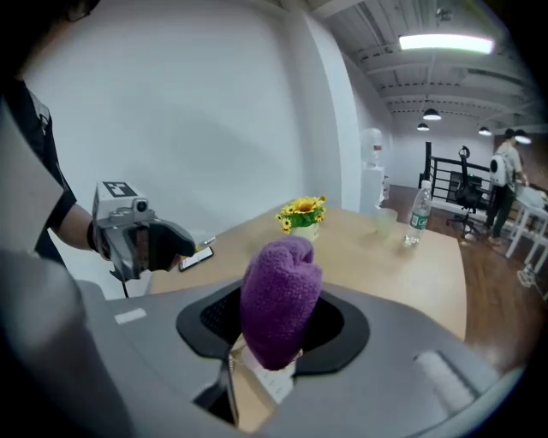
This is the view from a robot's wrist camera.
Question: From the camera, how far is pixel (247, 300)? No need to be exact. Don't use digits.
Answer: Six centimetres

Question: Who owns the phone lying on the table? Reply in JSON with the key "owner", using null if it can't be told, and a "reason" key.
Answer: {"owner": null, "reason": "The photo doesn't show who owns the phone."}

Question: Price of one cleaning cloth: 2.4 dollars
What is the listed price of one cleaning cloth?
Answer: One cleaning cloth is listed at 2.4 dollars.

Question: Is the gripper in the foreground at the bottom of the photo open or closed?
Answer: It looks closed around a bunched purple cloth.

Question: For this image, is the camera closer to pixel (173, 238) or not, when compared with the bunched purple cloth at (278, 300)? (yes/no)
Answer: No

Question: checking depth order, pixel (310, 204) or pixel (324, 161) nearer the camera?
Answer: Pixel (310, 204)

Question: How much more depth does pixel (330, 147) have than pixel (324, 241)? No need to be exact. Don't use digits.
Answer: Forty-two centimetres

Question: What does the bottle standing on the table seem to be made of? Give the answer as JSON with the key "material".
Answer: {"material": "clear plastic"}

